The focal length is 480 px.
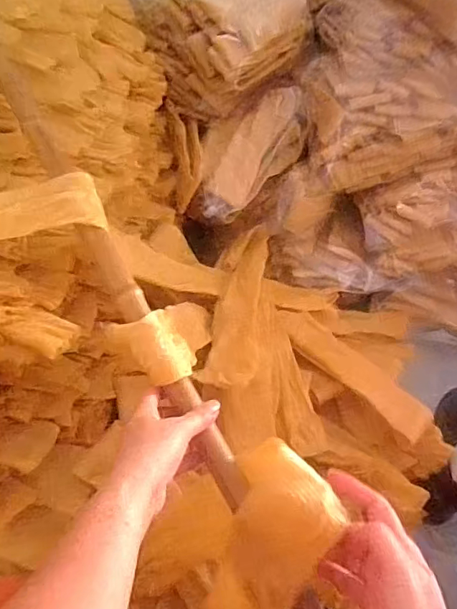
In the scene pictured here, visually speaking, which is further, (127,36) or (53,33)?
(127,36)

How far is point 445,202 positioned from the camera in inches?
37.96

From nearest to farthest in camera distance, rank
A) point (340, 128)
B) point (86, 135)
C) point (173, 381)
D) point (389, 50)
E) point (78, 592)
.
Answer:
point (78, 592), point (173, 381), point (86, 135), point (340, 128), point (389, 50)

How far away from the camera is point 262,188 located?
1.00 metres

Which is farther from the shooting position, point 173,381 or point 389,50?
point 389,50

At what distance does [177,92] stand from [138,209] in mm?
353

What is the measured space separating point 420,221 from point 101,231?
2.275 feet

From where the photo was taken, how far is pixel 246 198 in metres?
0.96

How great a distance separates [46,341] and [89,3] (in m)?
0.68

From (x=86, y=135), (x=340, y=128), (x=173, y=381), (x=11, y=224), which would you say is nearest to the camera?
(x=173, y=381)

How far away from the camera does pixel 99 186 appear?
2.444ft

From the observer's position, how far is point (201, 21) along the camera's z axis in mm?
962

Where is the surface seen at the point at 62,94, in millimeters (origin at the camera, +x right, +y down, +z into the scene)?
(-261, -330, 746)

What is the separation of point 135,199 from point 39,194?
33.5 cm

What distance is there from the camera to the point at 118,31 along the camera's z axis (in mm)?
914

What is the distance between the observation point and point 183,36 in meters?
0.99

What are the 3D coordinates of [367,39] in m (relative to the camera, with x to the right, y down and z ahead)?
(0.303, -0.577, 1.031)

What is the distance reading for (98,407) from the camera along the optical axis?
2.171 ft

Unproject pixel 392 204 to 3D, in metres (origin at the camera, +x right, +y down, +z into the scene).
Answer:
(0.336, -0.204, 0.975)

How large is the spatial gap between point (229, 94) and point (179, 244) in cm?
35.4

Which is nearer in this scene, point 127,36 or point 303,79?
point 127,36

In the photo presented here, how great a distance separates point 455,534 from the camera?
0.76 m

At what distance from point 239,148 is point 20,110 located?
495mm
